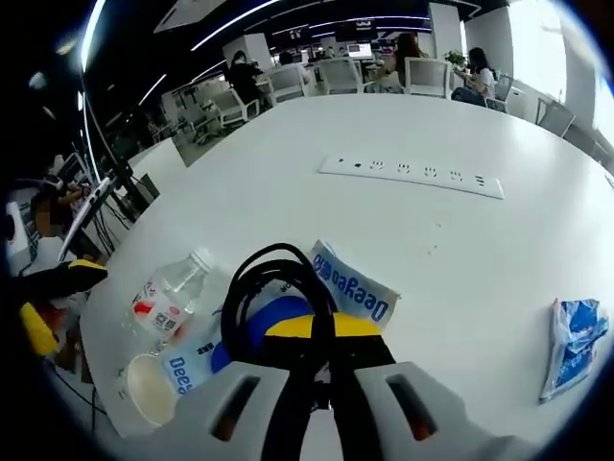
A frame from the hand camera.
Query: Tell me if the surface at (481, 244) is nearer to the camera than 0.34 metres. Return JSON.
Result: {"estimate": true}
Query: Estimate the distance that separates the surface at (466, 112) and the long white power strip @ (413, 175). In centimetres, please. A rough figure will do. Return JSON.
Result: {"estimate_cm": 51}
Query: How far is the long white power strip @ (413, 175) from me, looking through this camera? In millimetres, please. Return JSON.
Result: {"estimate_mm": 284}
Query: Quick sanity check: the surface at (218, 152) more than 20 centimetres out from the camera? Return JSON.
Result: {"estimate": true}
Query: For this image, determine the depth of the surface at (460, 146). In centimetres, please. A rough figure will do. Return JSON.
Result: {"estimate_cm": 32}
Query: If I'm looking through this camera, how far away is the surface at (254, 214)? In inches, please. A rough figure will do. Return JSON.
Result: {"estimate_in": 12}
